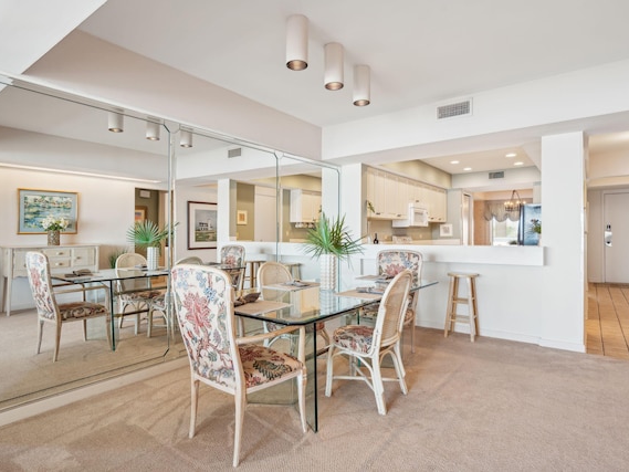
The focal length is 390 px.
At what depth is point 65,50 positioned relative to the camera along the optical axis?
2512 mm

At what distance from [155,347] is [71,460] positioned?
4.40ft

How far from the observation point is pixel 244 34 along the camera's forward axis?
272cm

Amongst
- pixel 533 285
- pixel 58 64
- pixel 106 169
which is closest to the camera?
pixel 58 64

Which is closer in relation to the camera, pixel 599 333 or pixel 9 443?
pixel 9 443

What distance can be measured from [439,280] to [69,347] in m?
3.72

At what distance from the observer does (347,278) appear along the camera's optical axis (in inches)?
201

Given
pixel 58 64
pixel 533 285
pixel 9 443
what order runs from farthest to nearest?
1. pixel 533 285
2. pixel 58 64
3. pixel 9 443

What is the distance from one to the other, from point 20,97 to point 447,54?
3.04 meters

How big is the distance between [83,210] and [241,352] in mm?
1621

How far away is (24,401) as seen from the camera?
95.2 inches

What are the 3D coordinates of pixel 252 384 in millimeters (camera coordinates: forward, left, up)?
(1920, 308, -738)

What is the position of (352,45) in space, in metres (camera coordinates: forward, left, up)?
(2.90, -0.28, 1.43)

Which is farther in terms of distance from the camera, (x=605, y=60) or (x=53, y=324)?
(x=605, y=60)

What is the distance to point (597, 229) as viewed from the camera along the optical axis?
8474mm

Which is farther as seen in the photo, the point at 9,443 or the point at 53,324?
the point at 53,324

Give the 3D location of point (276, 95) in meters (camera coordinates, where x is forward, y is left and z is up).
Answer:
(3.89, 0.38, 1.42)

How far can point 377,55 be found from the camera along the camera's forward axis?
3066 millimetres

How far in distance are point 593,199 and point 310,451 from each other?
9205 millimetres

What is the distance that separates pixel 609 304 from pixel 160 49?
271 inches

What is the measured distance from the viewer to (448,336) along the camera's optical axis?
4167 millimetres

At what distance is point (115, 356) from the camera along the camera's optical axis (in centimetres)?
296

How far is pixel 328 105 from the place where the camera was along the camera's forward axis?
165 inches
